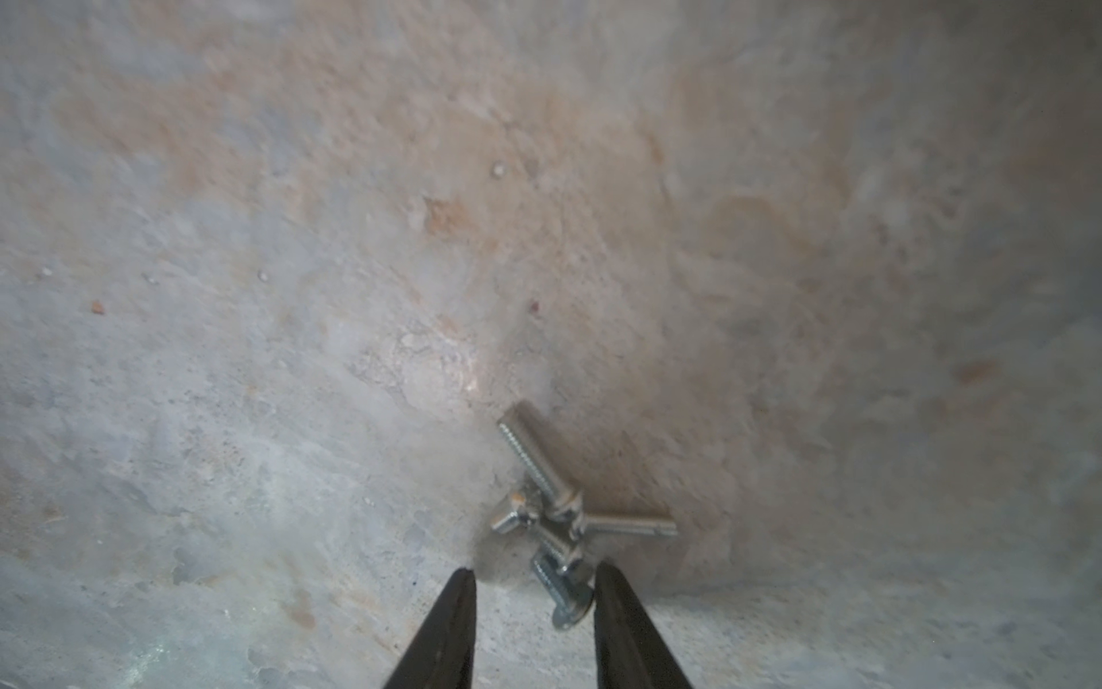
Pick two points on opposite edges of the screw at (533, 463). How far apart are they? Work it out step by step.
Real span: about 2.7 cm
Edges: (499, 419), (573, 514)
Apparent span = sqrt((573 - 499)^2 + (514 - 419)^2) = 120 px
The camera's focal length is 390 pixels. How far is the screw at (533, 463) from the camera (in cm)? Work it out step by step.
Depth = focal length * real span / apparent span = 390 * 2.7 / 120 = 8.8 cm
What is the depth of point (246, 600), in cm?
12.6
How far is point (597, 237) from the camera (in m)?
0.067
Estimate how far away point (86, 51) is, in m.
0.071
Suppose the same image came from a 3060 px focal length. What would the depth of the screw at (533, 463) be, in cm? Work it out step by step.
Depth = focal length * real span / apparent span = 3060 * 2.7 / 120 = 68.8 cm
